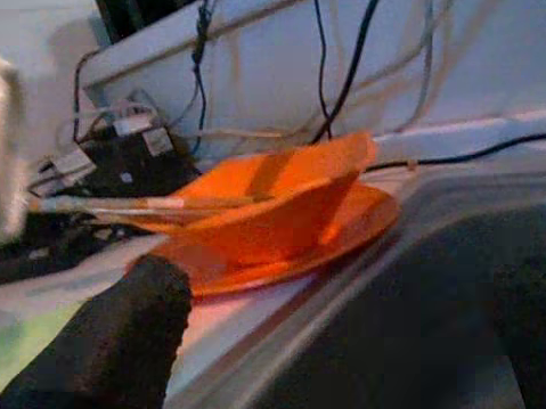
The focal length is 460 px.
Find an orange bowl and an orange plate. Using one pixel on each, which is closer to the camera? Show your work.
Orange bowl: at (302, 194), depth ~ 27.6 cm
Orange plate: at (368, 211), depth ~ 35.1 cm
Depths: 27.6 < 35.1
Answer: orange bowl
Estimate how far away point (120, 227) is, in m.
0.540
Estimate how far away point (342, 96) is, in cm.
42.0
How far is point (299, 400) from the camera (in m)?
0.240
